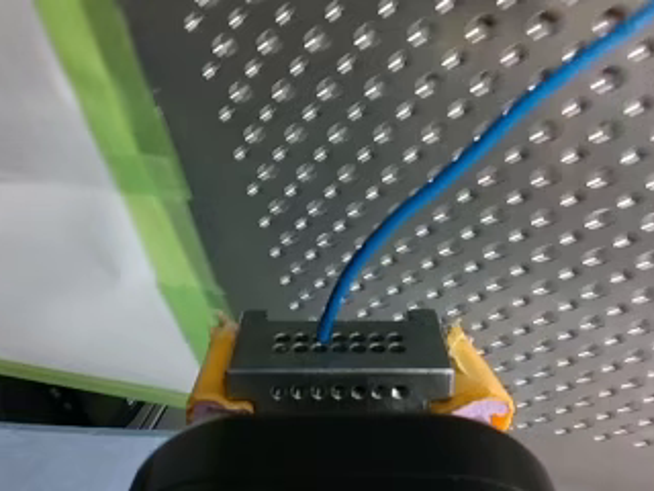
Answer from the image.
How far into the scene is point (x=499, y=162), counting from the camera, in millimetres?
243
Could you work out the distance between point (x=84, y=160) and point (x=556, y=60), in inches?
9.3
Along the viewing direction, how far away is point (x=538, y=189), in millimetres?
245
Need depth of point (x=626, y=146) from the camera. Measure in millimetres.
223
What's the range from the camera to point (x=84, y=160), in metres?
0.325
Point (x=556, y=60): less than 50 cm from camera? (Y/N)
Y.
